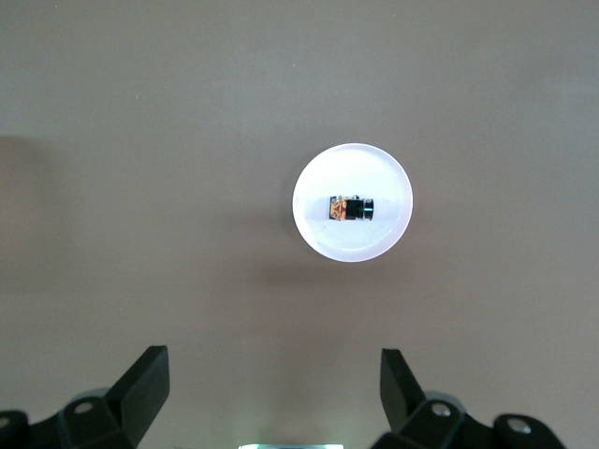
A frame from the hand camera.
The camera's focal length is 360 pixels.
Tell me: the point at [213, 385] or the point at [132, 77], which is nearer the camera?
The point at [132, 77]

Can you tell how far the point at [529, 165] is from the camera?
56.5 centimetres

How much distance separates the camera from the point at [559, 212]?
58.0 centimetres

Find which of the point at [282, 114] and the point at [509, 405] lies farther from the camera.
The point at [509, 405]

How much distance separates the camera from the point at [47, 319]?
62.5 centimetres

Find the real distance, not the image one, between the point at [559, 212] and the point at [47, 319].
88.1 centimetres

